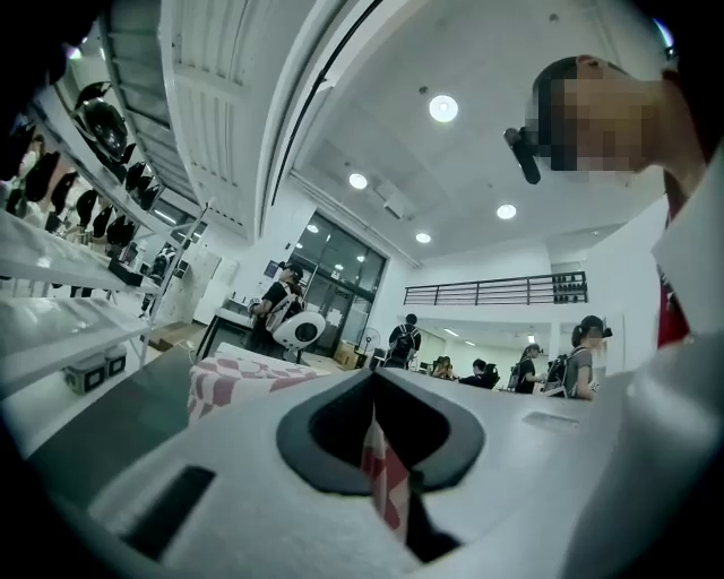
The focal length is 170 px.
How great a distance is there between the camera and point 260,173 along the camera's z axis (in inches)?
70.98

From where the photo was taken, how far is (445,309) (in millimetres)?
5664

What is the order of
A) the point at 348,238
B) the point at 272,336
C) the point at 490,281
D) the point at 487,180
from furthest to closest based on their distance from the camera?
the point at 348,238, the point at 490,281, the point at 487,180, the point at 272,336

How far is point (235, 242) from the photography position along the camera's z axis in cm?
393.7

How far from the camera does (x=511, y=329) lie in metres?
4.143

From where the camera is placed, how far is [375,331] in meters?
6.039

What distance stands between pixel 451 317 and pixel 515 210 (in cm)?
373.1

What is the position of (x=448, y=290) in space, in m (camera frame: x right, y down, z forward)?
(2.958, 0.101, 5.921)

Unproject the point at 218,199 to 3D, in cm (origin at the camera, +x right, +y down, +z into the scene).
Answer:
(-349.4, -206.7, 300.1)

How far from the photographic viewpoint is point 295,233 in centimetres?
498.9

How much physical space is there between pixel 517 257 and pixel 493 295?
1.563 meters

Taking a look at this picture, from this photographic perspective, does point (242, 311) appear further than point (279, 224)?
No

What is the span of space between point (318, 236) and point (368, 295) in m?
2.924

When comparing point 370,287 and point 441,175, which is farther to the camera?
point 370,287

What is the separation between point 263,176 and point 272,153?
406 mm

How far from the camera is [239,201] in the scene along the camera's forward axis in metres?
2.886

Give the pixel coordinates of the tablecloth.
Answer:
[384, 481]

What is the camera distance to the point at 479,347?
7.143 metres
